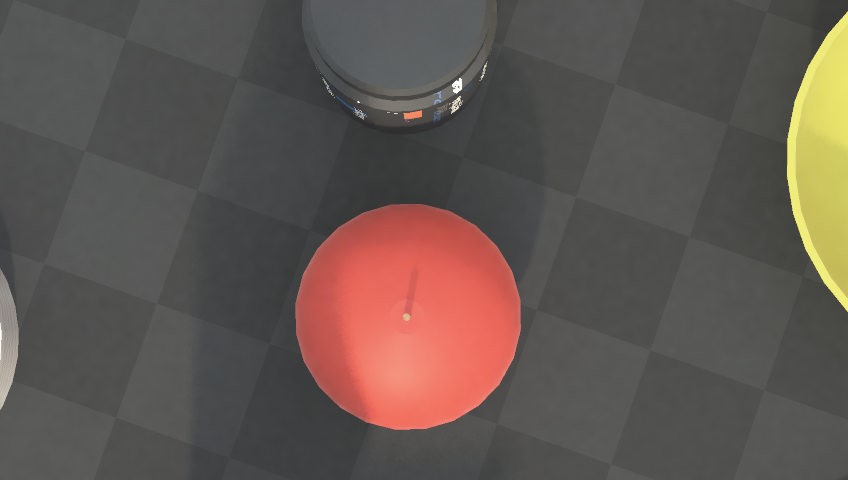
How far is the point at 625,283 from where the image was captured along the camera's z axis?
1.941 feet

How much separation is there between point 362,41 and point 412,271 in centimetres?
8.0

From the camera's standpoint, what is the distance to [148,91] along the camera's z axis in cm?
59.5

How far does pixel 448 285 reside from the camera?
51.8cm

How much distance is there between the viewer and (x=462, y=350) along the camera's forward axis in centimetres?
52.0

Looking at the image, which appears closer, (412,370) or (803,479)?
(412,370)

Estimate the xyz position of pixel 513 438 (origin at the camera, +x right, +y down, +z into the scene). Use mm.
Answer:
(35, 77, 589)

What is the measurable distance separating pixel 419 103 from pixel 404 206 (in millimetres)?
45

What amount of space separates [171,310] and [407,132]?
0.115 metres

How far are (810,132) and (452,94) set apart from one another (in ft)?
0.473

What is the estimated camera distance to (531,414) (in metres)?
0.589

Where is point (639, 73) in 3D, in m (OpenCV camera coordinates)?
(0.085, -0.065, 0.595)

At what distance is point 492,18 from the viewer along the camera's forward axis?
51.9 cm

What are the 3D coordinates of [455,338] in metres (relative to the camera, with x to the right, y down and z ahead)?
(0.011, 0.034, 0.518)

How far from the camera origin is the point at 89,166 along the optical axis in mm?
594

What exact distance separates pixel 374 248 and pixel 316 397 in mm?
92

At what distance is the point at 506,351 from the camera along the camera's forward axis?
535mm

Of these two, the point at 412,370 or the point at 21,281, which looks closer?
the point at 412,370

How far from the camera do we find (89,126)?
0.594 m
